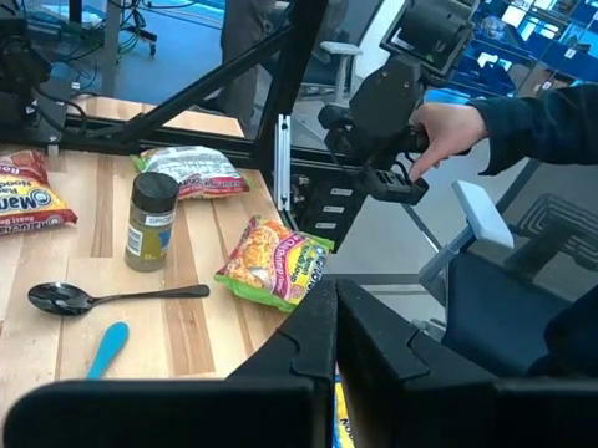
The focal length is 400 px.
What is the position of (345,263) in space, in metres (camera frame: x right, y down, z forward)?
(0.229, 0.192, 1.980)

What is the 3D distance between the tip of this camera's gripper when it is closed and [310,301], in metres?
0.021

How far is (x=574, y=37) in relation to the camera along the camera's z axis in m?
4.181

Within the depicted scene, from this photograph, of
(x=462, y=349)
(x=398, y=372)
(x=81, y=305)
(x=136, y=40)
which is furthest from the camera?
(x=136, y=40)

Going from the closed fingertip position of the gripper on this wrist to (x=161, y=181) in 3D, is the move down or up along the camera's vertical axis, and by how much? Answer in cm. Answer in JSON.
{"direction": "up", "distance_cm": 6.3}

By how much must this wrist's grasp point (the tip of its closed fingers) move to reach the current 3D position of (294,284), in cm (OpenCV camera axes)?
(-1.6, 4.8, 34.7)

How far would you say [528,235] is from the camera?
46.75 inches

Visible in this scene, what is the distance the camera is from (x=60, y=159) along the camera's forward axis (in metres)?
0.552

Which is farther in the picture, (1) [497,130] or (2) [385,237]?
(2) [385,237]

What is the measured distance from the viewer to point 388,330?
0.075 m

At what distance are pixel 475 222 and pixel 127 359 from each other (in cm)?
82.3

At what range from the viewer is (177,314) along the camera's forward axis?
0.419 metres

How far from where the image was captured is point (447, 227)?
2644 millimetres

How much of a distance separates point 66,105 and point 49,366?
0.428 m

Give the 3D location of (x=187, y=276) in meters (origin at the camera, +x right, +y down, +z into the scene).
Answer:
(-0.128, 0.061, 0.463)

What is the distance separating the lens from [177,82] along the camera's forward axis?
2.925 meters

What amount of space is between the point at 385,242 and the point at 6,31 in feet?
6.528

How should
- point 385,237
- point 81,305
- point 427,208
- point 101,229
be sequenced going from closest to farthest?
point 81,305
point 101,229
point 385,237
point 427,208

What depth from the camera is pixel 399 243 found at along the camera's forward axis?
2.282 metres

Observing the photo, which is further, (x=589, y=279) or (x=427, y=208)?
(x=427, y=208)

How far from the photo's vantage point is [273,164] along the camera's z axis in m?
0.685

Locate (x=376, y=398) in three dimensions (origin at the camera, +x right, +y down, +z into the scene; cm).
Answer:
(1.3, 3.0, 6.8)

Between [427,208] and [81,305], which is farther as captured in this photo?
[427,208]

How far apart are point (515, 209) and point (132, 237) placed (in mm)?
1104

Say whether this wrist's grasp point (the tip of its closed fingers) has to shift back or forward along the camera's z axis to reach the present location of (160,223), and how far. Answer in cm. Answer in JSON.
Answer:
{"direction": "forward", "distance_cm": 30.0}

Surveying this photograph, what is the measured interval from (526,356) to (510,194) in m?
0.468

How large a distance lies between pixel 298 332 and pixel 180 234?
465 millimetres
